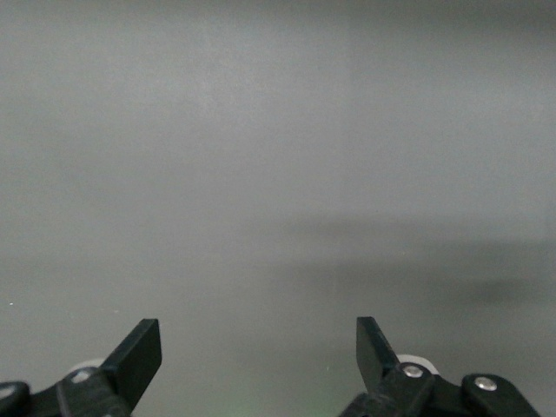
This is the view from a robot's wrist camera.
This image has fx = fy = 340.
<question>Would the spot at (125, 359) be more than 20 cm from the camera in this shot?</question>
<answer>no</answer>
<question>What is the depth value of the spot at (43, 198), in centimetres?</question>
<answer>~54.8 cm</answer>
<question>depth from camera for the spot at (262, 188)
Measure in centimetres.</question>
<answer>~53.5 cm</answer>
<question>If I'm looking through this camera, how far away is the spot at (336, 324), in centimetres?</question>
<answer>~58.2 cm</answer>
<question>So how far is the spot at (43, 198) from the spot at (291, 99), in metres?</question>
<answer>~0.434 m</answer>
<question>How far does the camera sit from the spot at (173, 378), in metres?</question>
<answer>~0.613 m</answer>
